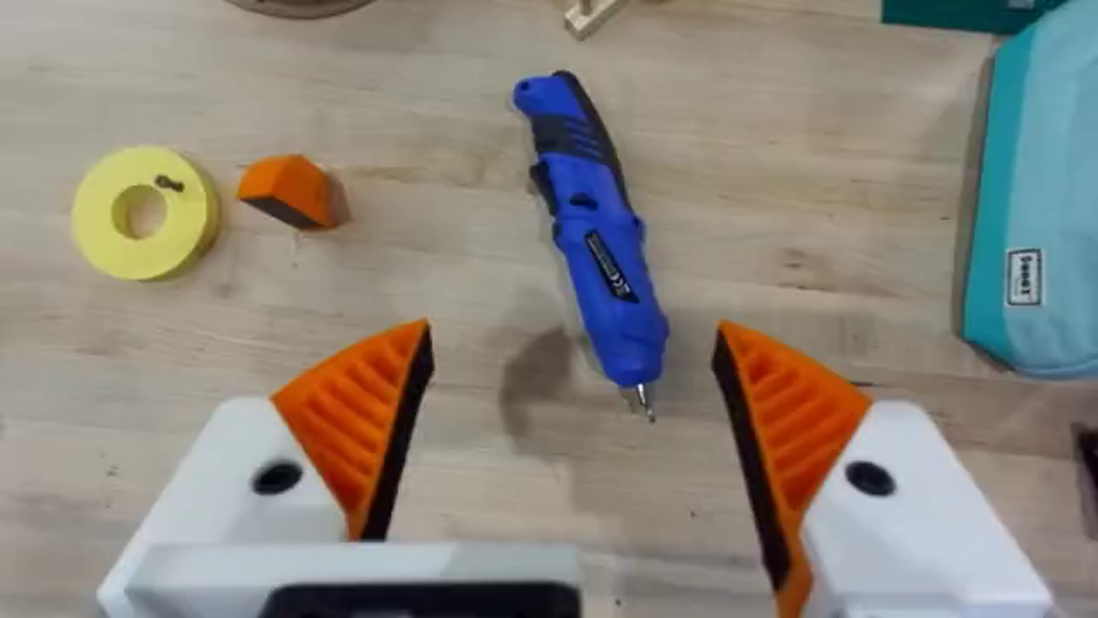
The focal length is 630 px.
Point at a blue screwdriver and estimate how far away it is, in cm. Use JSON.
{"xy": [577, 177], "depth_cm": 38.1}
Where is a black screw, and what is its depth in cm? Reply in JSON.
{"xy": [165, 182], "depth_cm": 39.8}
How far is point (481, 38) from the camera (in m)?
0.431
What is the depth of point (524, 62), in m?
0.429
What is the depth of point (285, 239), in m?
0.419
